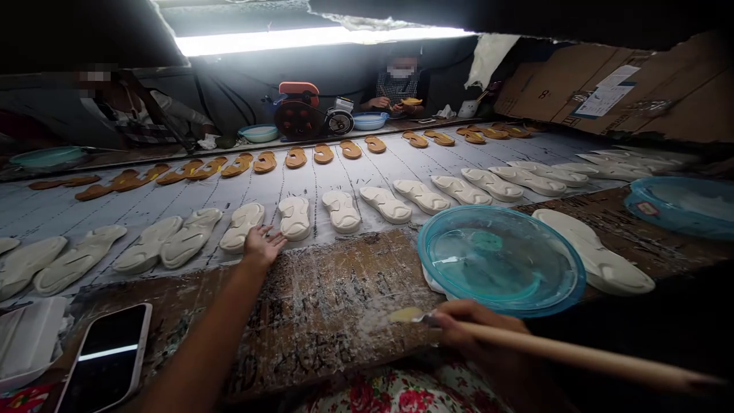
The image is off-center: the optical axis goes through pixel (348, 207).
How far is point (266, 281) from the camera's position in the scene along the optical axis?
0.36m

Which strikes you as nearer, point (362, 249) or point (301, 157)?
point (362, 249)

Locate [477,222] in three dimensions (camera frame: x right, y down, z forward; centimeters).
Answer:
(27.1, 4.3, 38.5)

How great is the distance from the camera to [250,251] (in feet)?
1.03

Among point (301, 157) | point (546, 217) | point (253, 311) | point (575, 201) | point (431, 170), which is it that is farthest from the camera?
point (301, 157)

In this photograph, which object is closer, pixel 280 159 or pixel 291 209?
pixel 291 209

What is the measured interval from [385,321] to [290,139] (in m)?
1.07

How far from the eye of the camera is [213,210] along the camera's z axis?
0.56 metres

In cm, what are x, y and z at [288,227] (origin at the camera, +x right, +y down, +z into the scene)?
(-15.8, 7.1, 47.4)

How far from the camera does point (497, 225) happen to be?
0.37m

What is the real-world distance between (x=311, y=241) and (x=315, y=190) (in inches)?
10.72

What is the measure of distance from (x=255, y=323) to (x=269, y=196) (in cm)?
47.5

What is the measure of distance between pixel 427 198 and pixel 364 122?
820mm

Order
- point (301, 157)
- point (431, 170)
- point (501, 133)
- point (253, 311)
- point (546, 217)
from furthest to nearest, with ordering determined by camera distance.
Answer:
point (501, 133)
point (301, 157)
point (431, 170)
point (546, 217)
point (253, 311)

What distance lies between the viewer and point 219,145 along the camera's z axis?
100.0 centimetres

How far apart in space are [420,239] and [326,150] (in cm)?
81.0

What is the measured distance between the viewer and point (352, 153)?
2.937ft

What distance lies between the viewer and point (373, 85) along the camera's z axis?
1.13 m

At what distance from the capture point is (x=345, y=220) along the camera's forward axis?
0.47 metres

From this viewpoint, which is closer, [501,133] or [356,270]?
[356,270]

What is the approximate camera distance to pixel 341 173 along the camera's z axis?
74.6 centimetres

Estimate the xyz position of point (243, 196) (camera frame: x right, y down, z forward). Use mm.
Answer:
(-383, -49, 660)

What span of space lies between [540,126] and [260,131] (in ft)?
5.12
